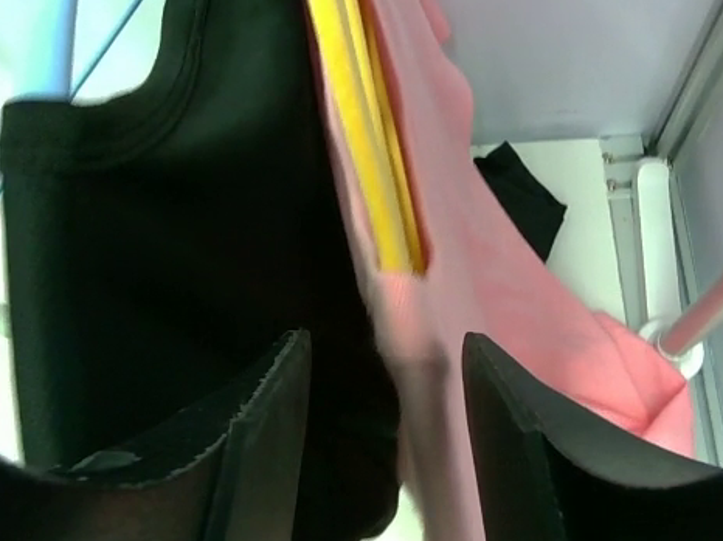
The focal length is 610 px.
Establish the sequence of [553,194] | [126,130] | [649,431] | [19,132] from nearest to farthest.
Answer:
[19,132] → [126,130] → [649,431] → [553,194]

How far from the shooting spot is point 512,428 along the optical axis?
9.3 cm

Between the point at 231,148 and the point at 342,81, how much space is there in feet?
0.19

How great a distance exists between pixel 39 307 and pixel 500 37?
1.434 feet

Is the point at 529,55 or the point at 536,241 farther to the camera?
the point at 536,241

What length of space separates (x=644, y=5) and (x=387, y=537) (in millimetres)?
467

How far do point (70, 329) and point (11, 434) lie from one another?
55.6 cm

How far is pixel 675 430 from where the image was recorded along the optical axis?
1.499ft

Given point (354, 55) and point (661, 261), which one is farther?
point (661, 261)

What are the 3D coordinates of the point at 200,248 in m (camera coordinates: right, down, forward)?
(-0.045, -0.006, 0.173)

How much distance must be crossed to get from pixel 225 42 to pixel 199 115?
44 mm

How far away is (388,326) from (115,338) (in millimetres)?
66

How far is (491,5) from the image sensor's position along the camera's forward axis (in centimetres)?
44.8

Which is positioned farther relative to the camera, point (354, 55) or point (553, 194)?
point (553, 194)

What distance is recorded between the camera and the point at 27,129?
129mm

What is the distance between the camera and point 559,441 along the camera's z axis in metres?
0.08

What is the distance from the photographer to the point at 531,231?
0.56 m

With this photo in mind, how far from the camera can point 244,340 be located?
0.19 m

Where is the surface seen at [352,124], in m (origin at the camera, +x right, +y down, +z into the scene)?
(-0.002, -0.033, 0.136)

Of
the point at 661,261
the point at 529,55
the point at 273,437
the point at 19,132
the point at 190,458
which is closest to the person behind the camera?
the point at 190,458

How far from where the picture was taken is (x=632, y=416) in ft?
1.52

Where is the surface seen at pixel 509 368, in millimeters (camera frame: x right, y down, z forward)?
(28, 18, 113)

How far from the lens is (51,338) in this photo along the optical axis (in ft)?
0.43
